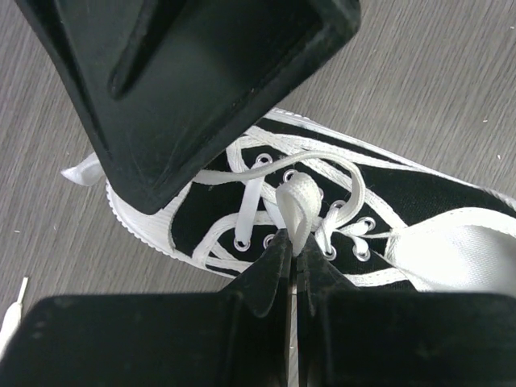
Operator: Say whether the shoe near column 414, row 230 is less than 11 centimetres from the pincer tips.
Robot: Yes
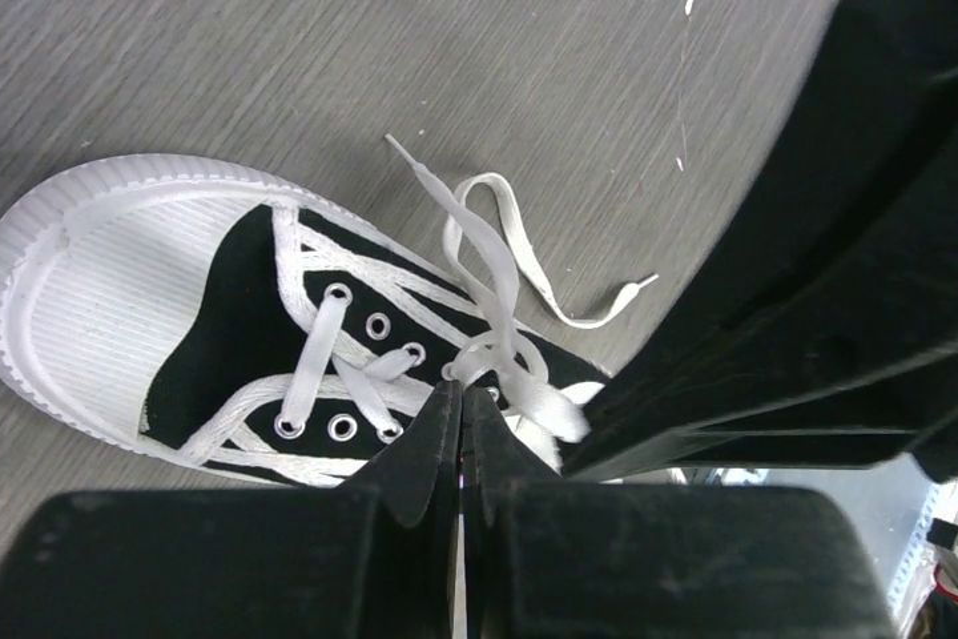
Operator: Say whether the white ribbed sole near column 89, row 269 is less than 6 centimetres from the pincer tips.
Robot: No
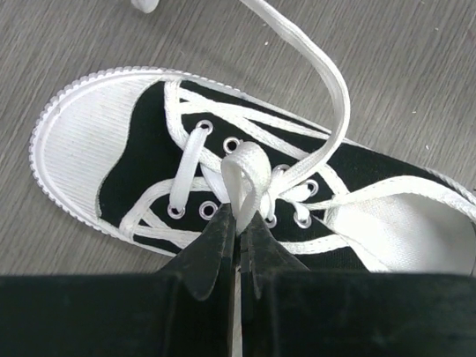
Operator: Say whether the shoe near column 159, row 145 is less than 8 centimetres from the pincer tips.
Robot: Yes
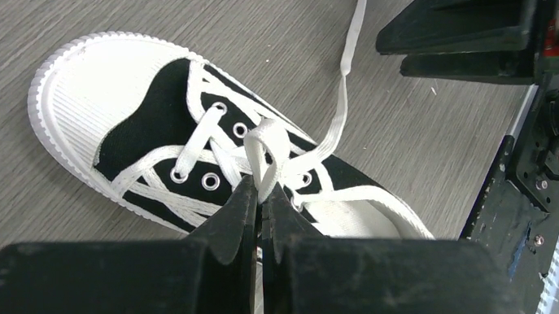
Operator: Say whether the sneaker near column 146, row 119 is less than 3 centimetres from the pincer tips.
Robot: No
